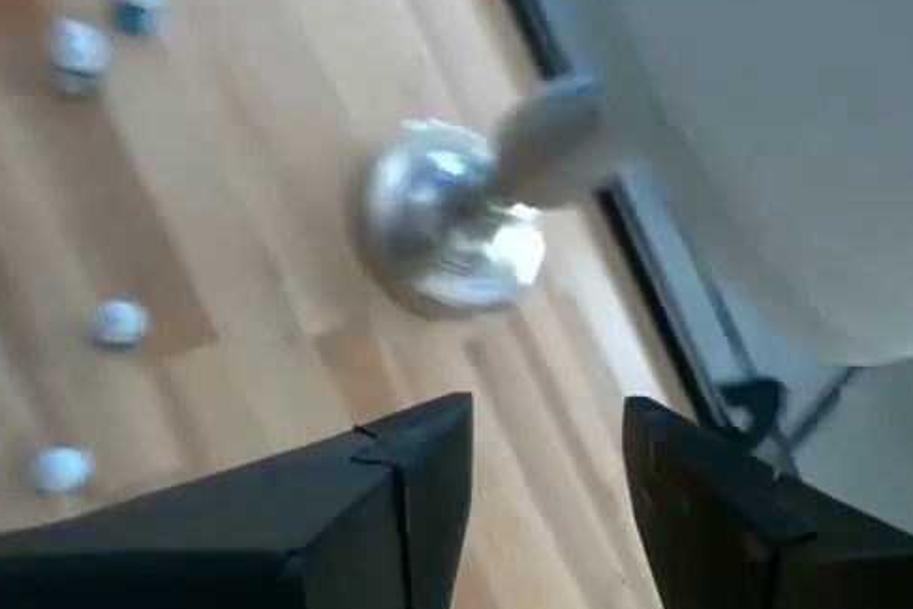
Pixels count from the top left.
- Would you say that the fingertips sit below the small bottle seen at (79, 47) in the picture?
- yes
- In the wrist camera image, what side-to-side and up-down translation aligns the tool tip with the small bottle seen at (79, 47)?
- left: 21 cm, up: 7 cm
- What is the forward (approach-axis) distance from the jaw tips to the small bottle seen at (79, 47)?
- approx. 22 cm
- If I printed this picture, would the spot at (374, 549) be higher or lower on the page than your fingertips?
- lower
